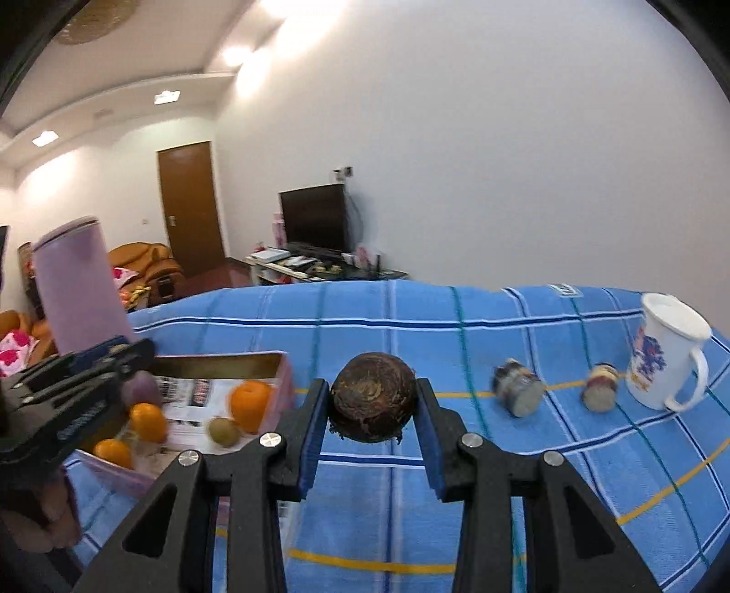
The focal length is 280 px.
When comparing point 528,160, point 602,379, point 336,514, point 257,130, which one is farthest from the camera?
point 257,130

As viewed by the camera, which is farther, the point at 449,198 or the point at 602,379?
the point at 449,198

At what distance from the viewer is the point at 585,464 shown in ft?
0.47

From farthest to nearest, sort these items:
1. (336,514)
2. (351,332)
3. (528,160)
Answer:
(528,160), (351,332), (336,514)

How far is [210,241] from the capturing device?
3.69m

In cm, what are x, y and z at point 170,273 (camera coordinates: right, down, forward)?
(-220.8, -46.4, 253.4)

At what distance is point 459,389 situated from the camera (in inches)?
9.74

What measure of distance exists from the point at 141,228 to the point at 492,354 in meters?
4.41

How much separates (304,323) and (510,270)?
3.650 feet

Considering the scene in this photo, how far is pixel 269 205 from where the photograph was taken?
2.50m

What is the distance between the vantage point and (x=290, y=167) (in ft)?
6.72

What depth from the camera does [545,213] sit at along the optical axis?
0.93 m

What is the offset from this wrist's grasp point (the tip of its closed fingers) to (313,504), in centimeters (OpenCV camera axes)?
(-3.7, 8.9, 2.2)

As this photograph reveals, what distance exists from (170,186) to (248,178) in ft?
5.15

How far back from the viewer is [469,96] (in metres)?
0.92

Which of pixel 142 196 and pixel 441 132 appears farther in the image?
pixel 142 196

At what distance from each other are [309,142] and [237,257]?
2.45 m

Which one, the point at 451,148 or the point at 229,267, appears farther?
the point at 229,267

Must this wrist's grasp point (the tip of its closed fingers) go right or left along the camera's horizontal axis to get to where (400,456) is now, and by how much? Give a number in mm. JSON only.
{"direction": "right", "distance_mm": 22}

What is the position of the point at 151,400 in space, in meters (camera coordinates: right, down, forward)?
(-0.216, 0.085, 0.207)

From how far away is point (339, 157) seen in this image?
1631 millimetres

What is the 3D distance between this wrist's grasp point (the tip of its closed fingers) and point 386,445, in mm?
92

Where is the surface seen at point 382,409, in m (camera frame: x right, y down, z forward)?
(0.005, 0.035, 0.100)

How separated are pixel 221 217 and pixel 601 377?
4576mm

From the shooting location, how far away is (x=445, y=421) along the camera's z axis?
0.279 ft

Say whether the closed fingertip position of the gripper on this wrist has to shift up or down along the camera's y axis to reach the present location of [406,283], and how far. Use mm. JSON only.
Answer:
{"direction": "up", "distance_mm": 73}

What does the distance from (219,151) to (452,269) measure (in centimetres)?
382.4
